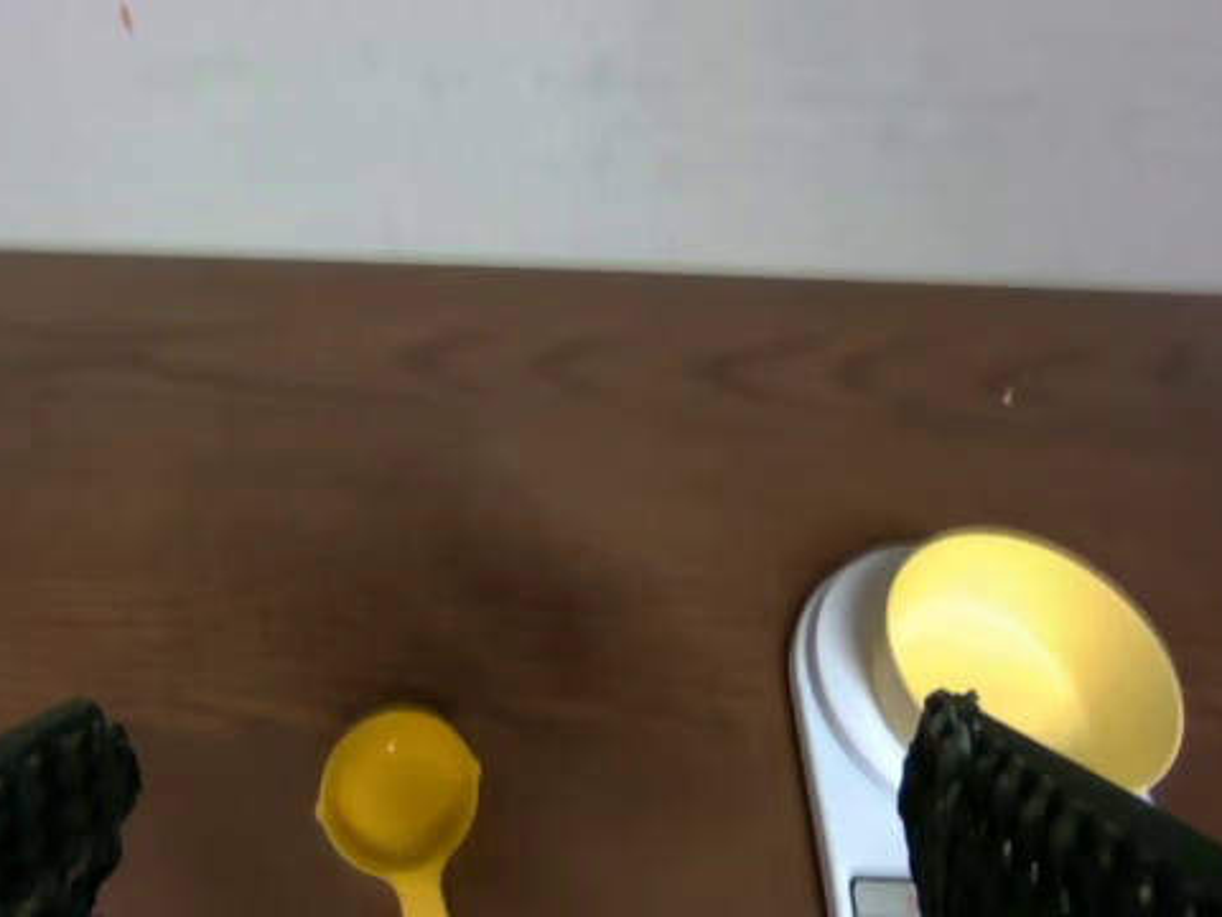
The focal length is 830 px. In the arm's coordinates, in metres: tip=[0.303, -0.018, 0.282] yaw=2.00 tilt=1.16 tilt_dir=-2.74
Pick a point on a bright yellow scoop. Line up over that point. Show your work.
Bright yellow scoop: pixel (398, 801)
Going straight down, the gripper lands: below the picture
Gap right in the picture ~ -0.038 m
Gap up in the picture ~ 0.086 m
Picture right, in the arm's axes = (cos(yaw), sin(yaw)) = (cos(2.00), sin(2.00)) = (-0.416, 0.909)
Picture up, in the arm's axes = (-sin(yaw), cos(yaw)) = (-0.909, -0.416)
Move = gap right * picture right + gap up * picture up = -0.038 * (-0.416, 0.909) + 0.086 * (-0.909, -0.416) = (-0.062, -0.070) m
Goal = tip + move = (0.303, -0.018) + (-0.062, -0.070) = (0.241, -0.088) m
Length of the move = sqrt((-0.062)**2 + (-0.070)**2) = 0.094 m
Lined up before the move (within 0.02 m)? 0.094 >= 0.02, so no
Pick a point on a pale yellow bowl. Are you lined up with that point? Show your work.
Pale yellow bowl: pixel (1014, 627)
Going straight down, the gripper lands: below the picture
Gap right in the picture ~ 0.248 m
Gap up in the picture ~ 0.157 m
Picture right, in the arm's axes = (cos(yaw), sin(yaw)) = (cos(2.00), sin(2.00)) = (-0.416, 0.909)
Picture up, in the arm's axes = (-sin(yaw), cos(yaw)) = (-0.909, -0.416)
Move = gap right * picture right + gap up * picture up = 0.248 * (-0.416, 0.909) + 0.157 * (-0.909, -0.416) = (-0.246, 0.160) m
Goal = tip + move = (0.303, -0.018) + (-0.246, 0.160) = (0.057, 0.142) m
Length of the move = sqrt((-0.246)**2 + 0.160**2) = 0.293 m
Lined up (within 0.02 m)? 0.293 >= 0.02, so no
